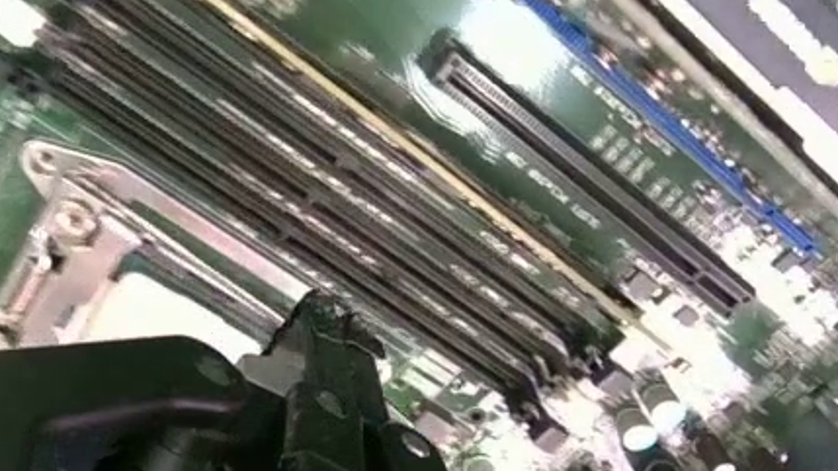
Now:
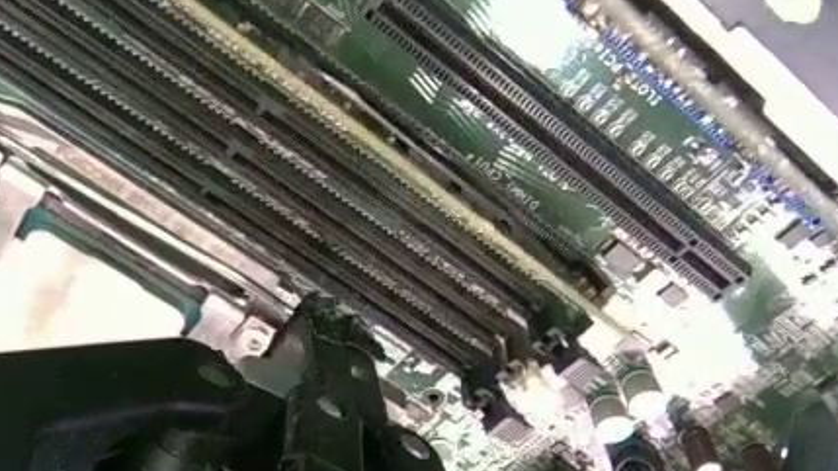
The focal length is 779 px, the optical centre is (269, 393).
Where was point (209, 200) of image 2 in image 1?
[290, 243]
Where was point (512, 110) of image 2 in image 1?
[553, 158]
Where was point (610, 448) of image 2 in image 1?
[635, 455]
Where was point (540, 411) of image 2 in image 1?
[579, 421]
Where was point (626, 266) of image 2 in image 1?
[645, 292]
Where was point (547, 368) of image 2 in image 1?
[585, 381]
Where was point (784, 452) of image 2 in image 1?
[784, 456]
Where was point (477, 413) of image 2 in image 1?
[523, 425]
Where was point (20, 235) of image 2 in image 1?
[114, 277]
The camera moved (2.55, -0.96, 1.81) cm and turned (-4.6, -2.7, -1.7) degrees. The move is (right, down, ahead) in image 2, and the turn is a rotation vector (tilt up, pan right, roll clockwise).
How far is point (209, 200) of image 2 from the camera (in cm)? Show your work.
Same point in image 1: (290, 243)
Lens distortion: small
Without the rotation = (290, 243) rotated by (4.6, 2.7, 1.7) degrees = (333, 178)
Parallax in x = 333 - 209 = 124 px
Pixels from centre = 333 - 269 = 64 px
Depth = (focal length * move right - pixels from centre * move ahead) / parallax = (779 * 2.55 - 64 * 1.81) / 124 = (1986.45 - 115.84) / 124 = 1870.61 / 124 = 15.1 cm
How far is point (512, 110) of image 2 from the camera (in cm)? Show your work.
Same point in image 1: (553, 158)
Lens distortion: small
Without the rotation = (553, 158) rotated by (4.6, 2.7, 1.7) degrees = (612, 92)
Parallax in x = 612 - 512 = 100 px
Pixels from centre = 612 - 269 = 343 px
Depth = (focal length * move right - pixels from centre * move ahead) / parallax = (779 * 2.55 - 343 * 1.81) / 100 = (1986.45 - 620.83) / 100 = 1365.62 / 100 = 13.7 cm
